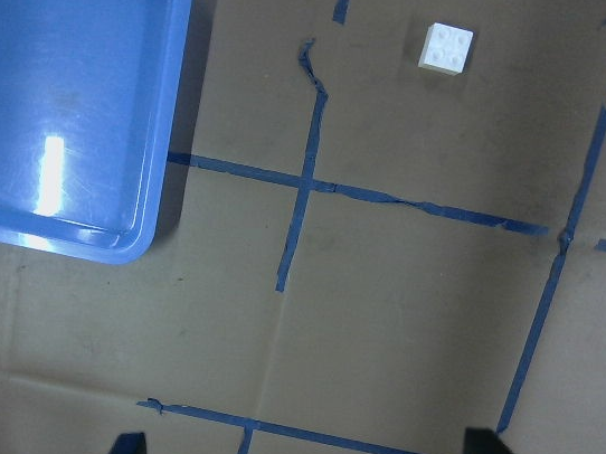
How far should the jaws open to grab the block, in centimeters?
Approximately 3.4 centimetres
